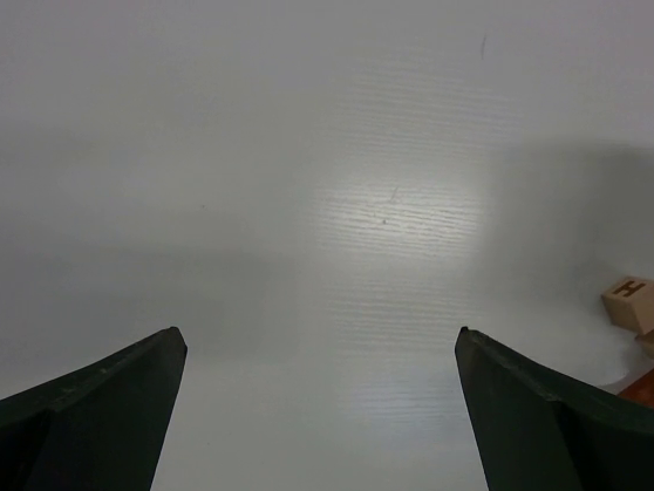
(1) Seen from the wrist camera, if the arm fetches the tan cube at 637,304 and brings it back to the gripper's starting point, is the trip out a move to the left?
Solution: No
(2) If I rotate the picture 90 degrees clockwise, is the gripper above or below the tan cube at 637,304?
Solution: Above
